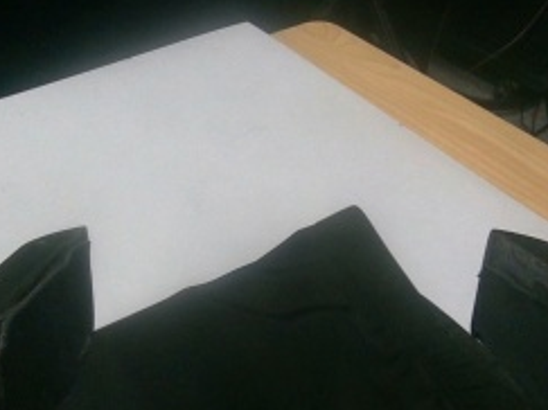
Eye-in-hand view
Which is the more distant of the point at (508, 107) and the point at (501, 307)? the point at (508, 107)
Please compare the point at (244, 251) and the point at (73, 165) and say which is nearer to the camera. the point at (244, 251)
Estimate the distance from the camera to the point at (172, 122). 14.1 inches
